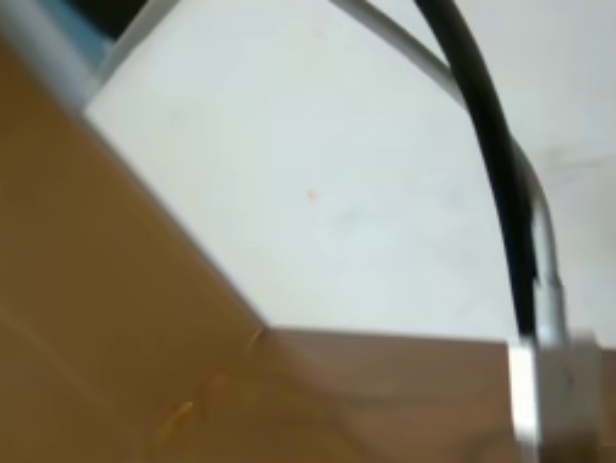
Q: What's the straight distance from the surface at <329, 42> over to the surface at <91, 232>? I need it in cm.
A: Roughly 53.3 centimeters.
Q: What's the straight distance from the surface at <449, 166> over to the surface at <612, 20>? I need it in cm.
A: Roughly 17.5 centimeters.
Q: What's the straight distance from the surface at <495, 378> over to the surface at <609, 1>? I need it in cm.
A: Roughly 31.8 centimeters.
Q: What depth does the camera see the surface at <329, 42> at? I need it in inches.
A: 20.2 inches.
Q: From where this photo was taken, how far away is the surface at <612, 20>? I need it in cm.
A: I'd say 35.1 centimeters.
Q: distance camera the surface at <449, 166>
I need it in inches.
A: Estimated at 20.2 inches.
